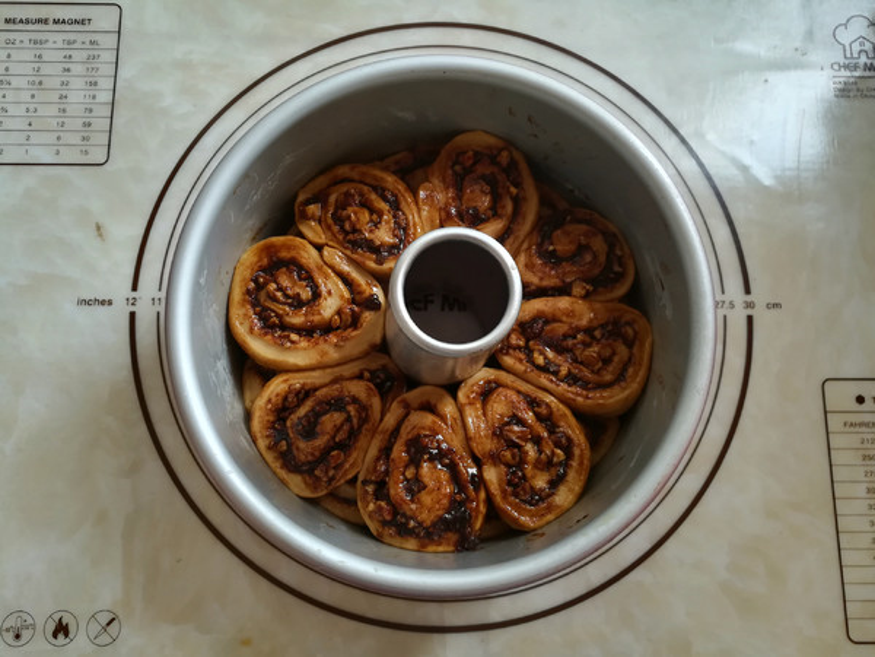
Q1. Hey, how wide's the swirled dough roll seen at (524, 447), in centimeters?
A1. ~4.8 centimeters.

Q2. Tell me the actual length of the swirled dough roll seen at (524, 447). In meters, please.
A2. ~0.072 meters.

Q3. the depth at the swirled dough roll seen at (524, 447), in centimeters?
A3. ~51.6 centimeters.

